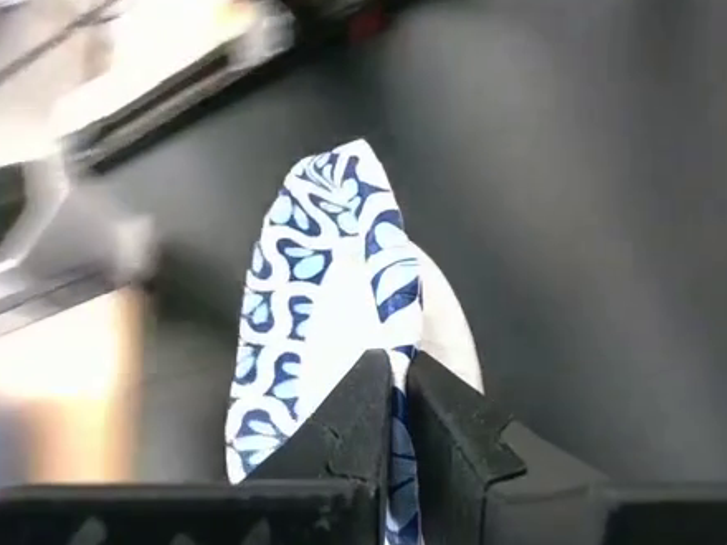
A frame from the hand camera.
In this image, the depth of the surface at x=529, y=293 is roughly 0.38 meters.
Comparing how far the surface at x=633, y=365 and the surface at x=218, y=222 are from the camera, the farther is the surface at x=218, y=222.
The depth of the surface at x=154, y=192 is 0.59 meters.
